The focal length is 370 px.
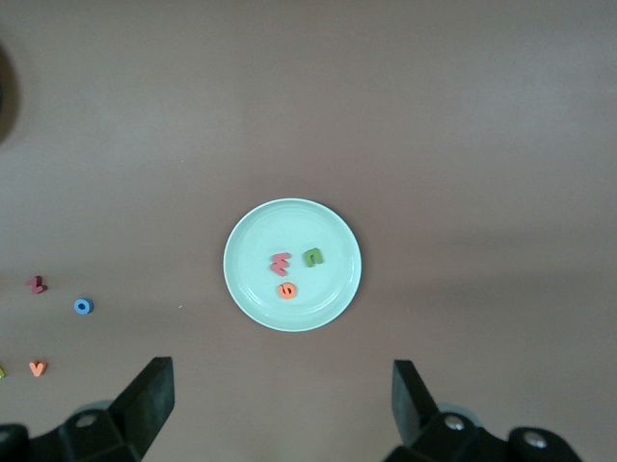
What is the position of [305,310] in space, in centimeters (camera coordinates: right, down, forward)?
(-0.9, 11.8, 56.3)

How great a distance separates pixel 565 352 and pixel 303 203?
461mm

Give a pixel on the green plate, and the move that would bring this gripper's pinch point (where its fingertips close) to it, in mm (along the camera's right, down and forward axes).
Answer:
(328, 298), offset (37, 39, 393)

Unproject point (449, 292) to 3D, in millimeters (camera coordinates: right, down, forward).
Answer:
(208, 89, 557)

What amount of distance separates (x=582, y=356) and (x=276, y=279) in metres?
0.483

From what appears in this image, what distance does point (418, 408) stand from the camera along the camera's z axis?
11.4 centimetres

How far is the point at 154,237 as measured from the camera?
1.839 feet

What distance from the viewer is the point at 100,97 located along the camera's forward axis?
0.526m

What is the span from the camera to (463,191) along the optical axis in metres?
0.529

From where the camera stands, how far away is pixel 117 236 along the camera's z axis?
56.3 cm

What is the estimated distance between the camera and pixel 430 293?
0.558 meters

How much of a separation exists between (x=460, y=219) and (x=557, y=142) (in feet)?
0.549

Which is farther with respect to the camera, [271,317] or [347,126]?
[271,317]

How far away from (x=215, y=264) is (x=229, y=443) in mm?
311

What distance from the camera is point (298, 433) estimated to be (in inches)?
24.06

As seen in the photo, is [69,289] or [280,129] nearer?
[280,129]

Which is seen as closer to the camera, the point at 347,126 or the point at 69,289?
the point at 347,126

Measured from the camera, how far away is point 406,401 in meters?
0.126
